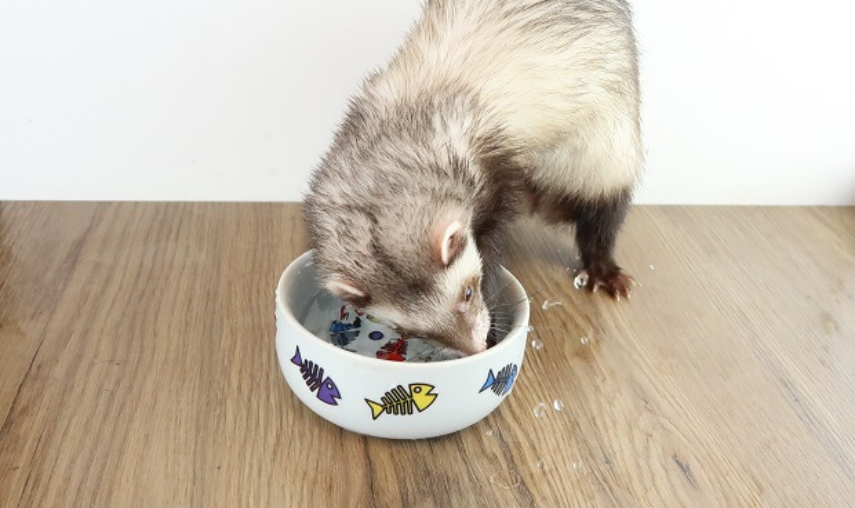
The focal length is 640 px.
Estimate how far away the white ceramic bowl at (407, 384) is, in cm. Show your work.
Edges: (275, 341), (527, 341)
Physical span ≈ 11.7 cm
Span in the image = 527 - 275 = 252 px
Depth = focal length * physical span / span in the image = 640 * 11.7 / 252 = 29.7 cm
